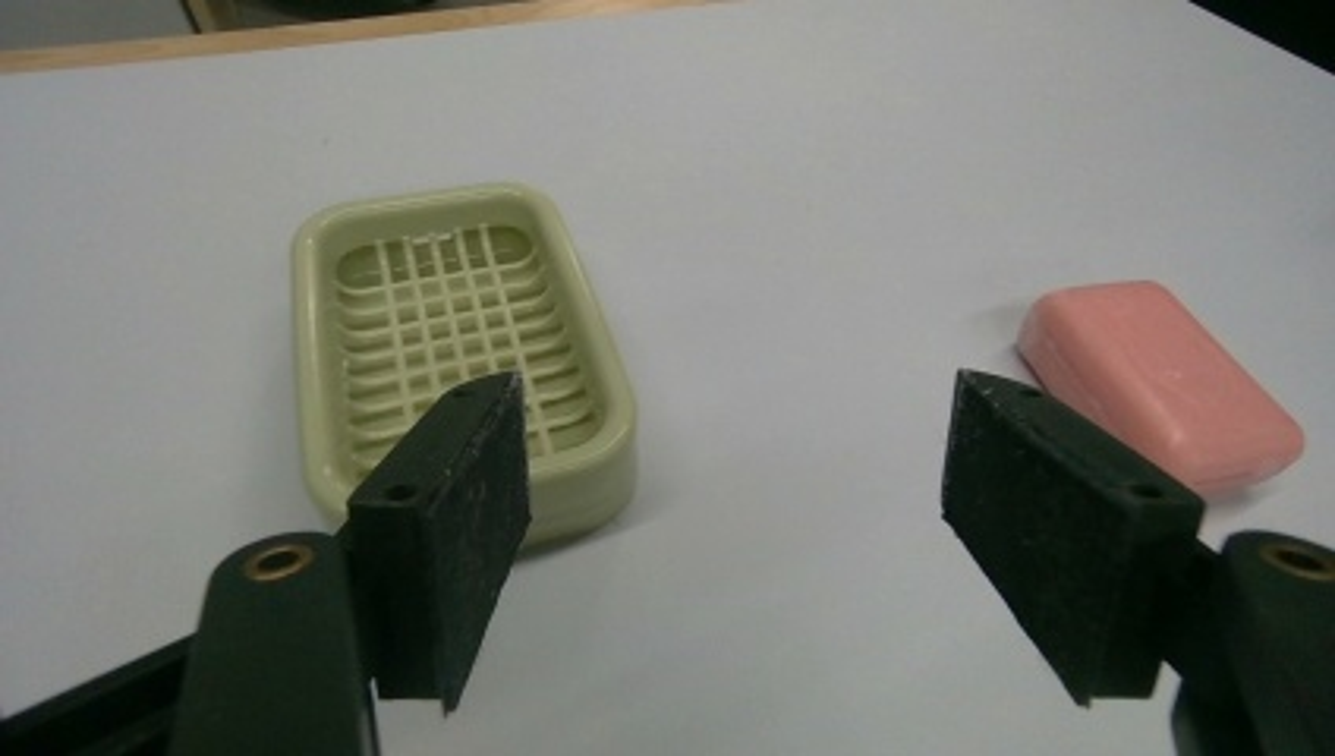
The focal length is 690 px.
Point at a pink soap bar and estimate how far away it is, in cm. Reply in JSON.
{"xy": [1119, 351], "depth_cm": 22.1}
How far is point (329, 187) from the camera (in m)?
0.28
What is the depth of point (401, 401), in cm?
19.8
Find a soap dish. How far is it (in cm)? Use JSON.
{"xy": [442, 297], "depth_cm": 22.5}
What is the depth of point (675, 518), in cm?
20.1
